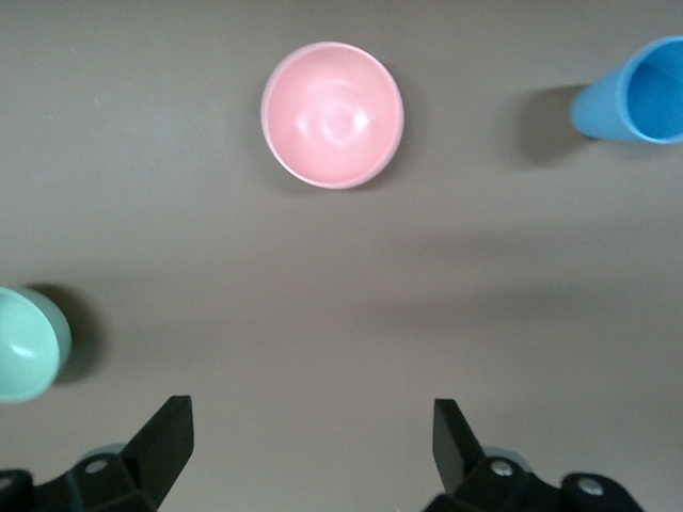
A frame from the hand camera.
<question>Quick sanity check: is the bowl near [331, 106] closer than 30 inches to the end effector tips?</question>
<answer>Yes.</answer>
